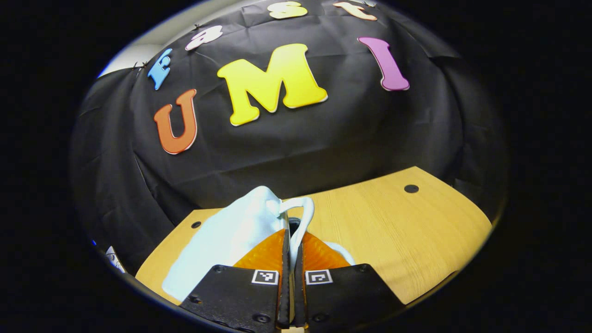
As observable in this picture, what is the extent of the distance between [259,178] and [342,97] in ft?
1.374

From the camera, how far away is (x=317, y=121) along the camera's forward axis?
42.5 cm

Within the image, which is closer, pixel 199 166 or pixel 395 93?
pixel 395 93

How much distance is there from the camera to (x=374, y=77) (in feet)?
1.136

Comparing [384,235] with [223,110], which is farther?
[223,110]

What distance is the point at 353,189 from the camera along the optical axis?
18.73 inches

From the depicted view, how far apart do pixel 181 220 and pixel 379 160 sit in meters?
1.079

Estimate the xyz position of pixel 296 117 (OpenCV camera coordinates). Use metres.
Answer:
(0.006, -0.177, 0.427)

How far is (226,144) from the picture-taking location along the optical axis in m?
0.476

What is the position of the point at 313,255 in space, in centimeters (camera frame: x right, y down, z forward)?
(1.4, 7.2, 8.9)

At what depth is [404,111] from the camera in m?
0.373

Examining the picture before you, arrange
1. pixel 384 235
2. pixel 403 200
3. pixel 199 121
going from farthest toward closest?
pixel 199 121, pixel 403 200, pixel 384 235

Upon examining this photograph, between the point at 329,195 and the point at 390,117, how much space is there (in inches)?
14.86

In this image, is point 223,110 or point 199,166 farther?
point 199,166

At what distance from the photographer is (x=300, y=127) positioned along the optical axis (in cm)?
43.7

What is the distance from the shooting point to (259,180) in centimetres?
51.4

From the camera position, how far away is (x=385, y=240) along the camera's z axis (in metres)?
0.241

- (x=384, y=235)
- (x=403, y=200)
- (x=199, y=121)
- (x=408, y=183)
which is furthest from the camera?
(x=199, y=121)

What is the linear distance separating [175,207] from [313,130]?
0.859 m

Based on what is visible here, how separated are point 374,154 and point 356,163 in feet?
0.246

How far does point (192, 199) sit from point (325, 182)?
62.3 centimetres

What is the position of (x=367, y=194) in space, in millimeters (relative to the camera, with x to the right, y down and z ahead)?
(234, 95, 424)

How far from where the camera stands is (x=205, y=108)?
43.9 centimetres
